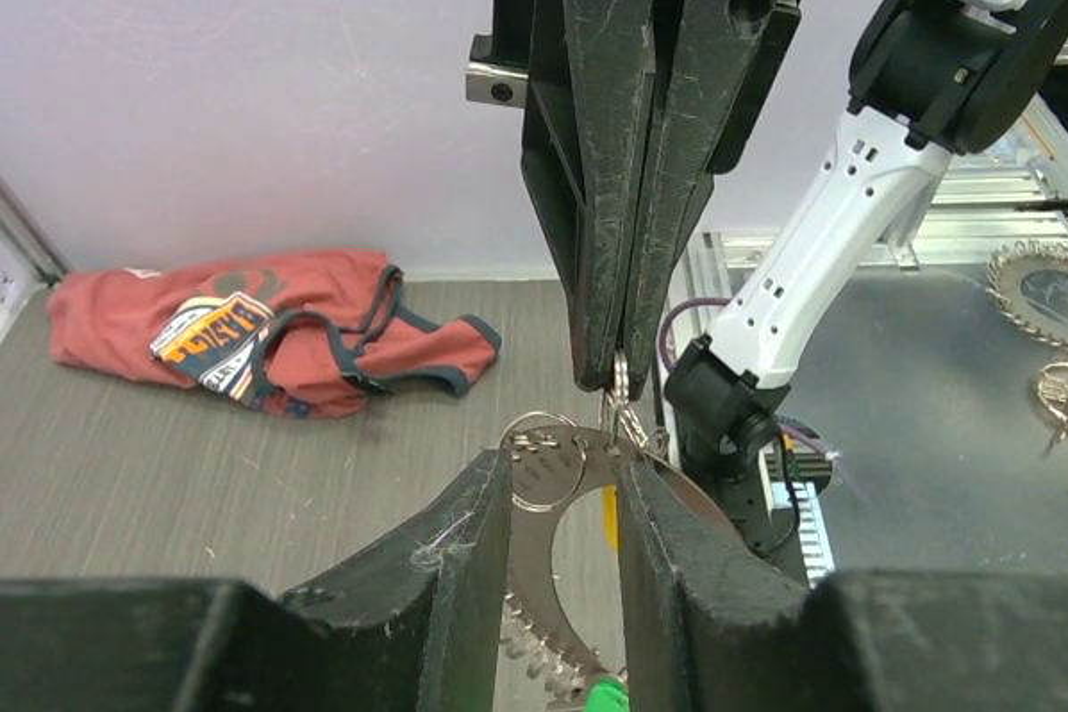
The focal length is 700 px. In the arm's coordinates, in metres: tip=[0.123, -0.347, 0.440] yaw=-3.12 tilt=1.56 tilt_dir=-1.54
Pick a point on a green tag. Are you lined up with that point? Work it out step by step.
Green tag: pixel (604, 705)
Spot straight below the gripper: (565, 505)
Offset right in the image ≈ 0.008 m
Offset up in the image ≈ -0.019 m
Image right, in the arm's axes = (cos(yaw), sin(yaw)) = (cos(-3.12), sin(-3.12)) = (-1.000, -0.022)
Image up, in the arm's axes = (-sin(yaw), cos(yaw)) = (0.022, -1.000)
Move = offset right · image right + offset up · image up = 0.008 · (-1.000, -0.022) + (-0.019) · (0.022, -1.000) = (-0.008, 0.019) m
Target = tip + move = (0.123, -0.347) + (-0.008, 0.019) = (0.115, -0.328) m
Length of the move = √((-0.008)² + 0.019²) = 0.021 m
Lined up (within 0.02 m)? 0.021 ≥ 0.02, so no
